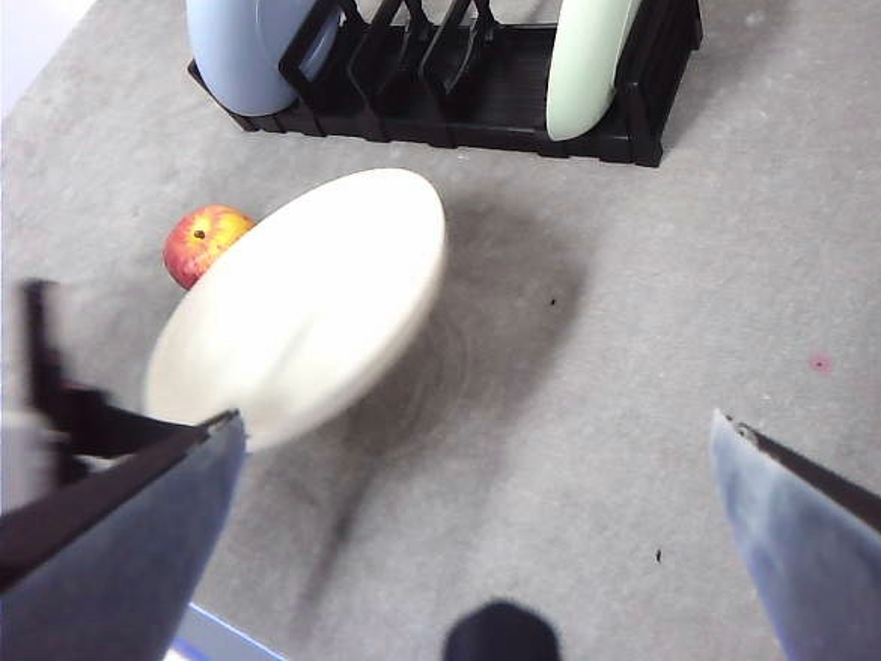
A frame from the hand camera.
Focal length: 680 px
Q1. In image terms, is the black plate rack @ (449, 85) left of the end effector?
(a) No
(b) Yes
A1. b

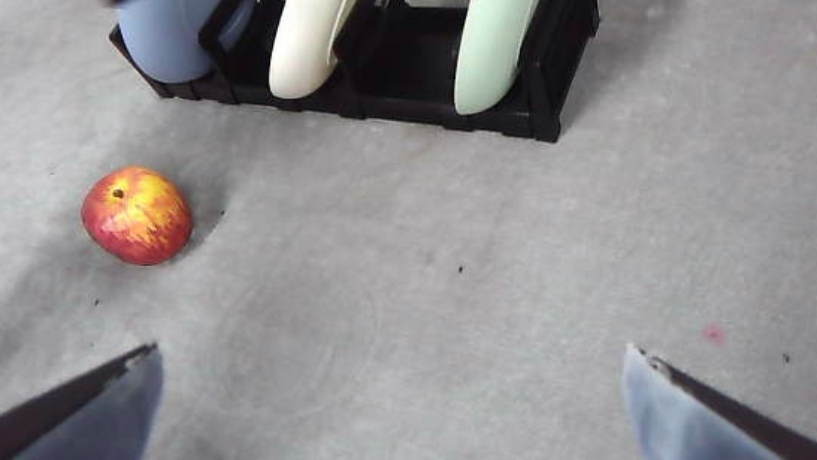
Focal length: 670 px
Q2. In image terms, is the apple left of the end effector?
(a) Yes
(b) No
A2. a

